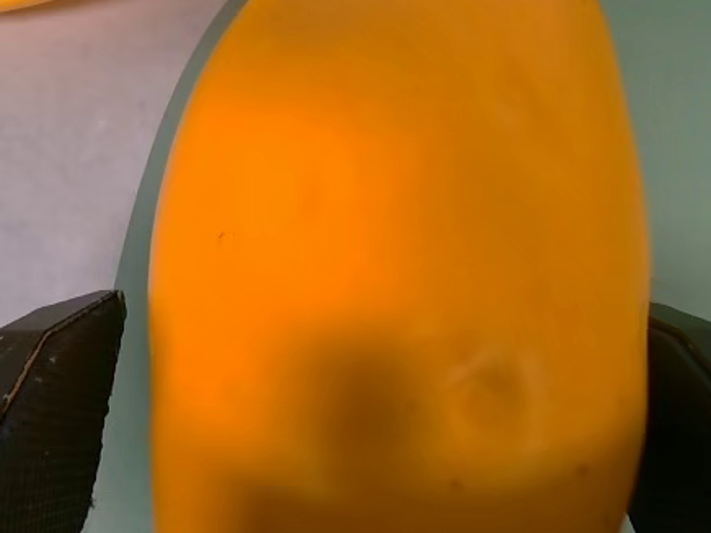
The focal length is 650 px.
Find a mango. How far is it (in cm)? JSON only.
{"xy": [400, 284], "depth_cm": 6.8}
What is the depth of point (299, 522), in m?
0.066
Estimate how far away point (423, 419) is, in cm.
6.5
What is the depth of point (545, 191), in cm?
6.9
